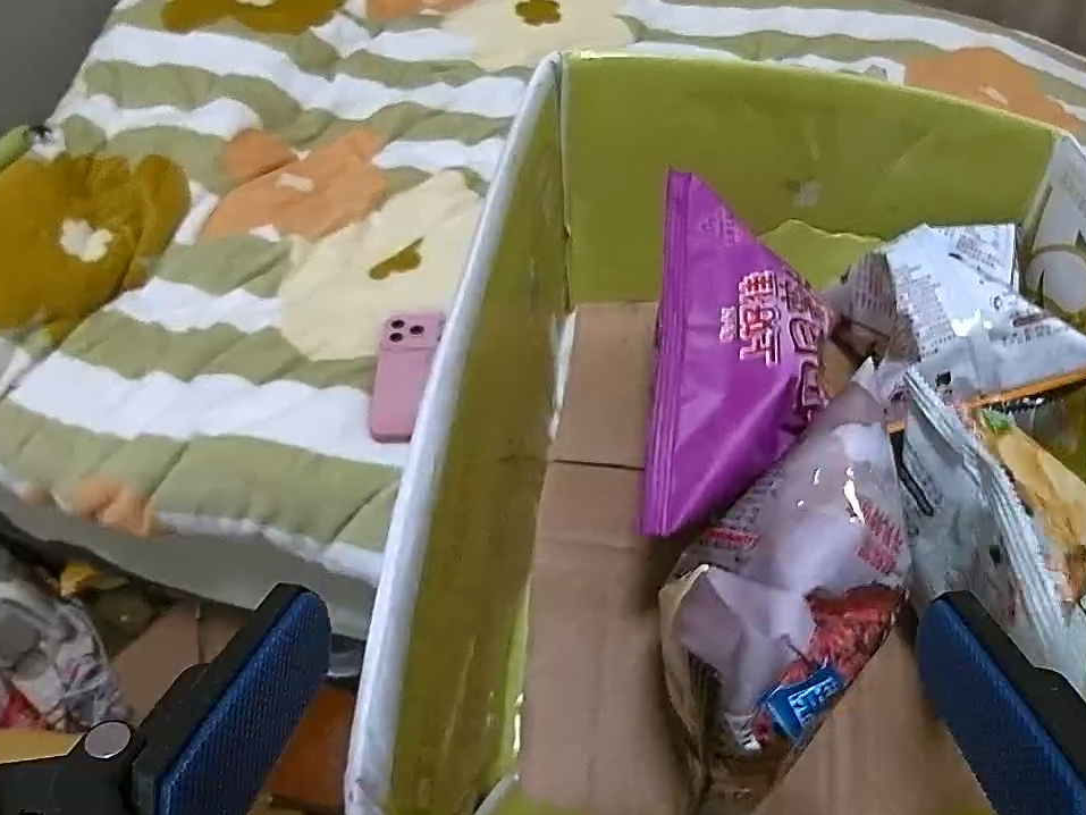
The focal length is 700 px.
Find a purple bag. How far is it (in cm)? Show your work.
Position in the image: (742, 327)
Opposite edges: (657, 352), (819, 365)
Span in the image = sqrt((819 - 657)^2 + (365 - 352)^2) = 163 px
Physical span ≈ 5.3 cm
Distance = focal length * physical span / span in the image = 700 * 5.3 / 163 = 22.8 cm
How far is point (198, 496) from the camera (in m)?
0.49
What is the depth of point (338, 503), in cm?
49.3
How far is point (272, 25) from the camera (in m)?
0.81
